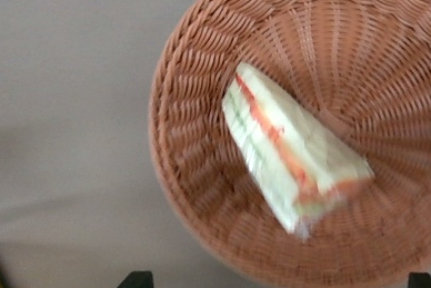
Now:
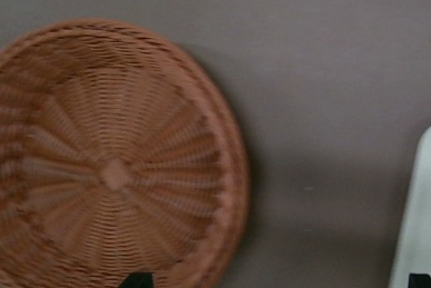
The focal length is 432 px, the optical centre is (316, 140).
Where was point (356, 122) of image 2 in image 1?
out of view
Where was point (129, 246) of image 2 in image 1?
[367, 197]
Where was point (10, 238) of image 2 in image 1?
[245, 234]
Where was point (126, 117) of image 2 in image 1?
[319, 63]
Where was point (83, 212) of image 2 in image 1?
hidden
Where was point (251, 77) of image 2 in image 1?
out of view
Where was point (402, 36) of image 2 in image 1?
out of view
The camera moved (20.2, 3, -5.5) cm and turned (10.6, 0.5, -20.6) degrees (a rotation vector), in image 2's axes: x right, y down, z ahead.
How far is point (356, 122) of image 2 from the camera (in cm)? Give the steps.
Match in image 1: out of view, so can't triangulate
Estimated depth ~ 42.5 cm
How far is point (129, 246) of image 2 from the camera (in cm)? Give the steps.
Match in image 1: (367, 197)
Lens distortion: small
Without the rotation = (367, 197) rotated by (-10.6, -0.5, 20.6) degrees = (326, 294)
Shift in x = 326 - 129 = 197 px
Pixels from centre = 326 - 316 = 10 px
Depth = (focal length * move right - pixels from centre * move ahead) / shift = (432 * 20.2 - 10 * (-5.5)) / 197 = (8726.4 - (-55)) / 197 = 8781.4 / 197 = 44.6 cm
